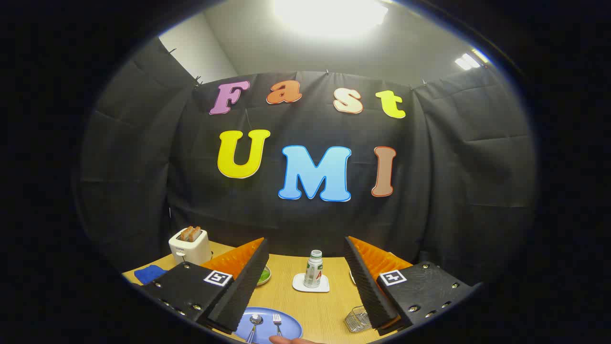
camera range to the surface at x=289, y=79: 81.9 centimetres
sensor-to-white bottle seen at x=313, y=269 distance: 43.7 centimetres
camera-to-surface at x=336, y=174 distance: 74.8 centimetres
depth at the surface at x=272, y=120: 79.0 centimetres
the surface at x=417, y=188 depth: 71.3 centimetres
the surface at x=247, y=162 depth from viewpoint: 77.1 centimetres
the surface at x=417, y=188 ↔ the surface at x=272, y=120 distance: 90.9 centimetres
farther of the surface at x=227, y=169 and the surface at x=326, y=263: The surface at x=227, y=169
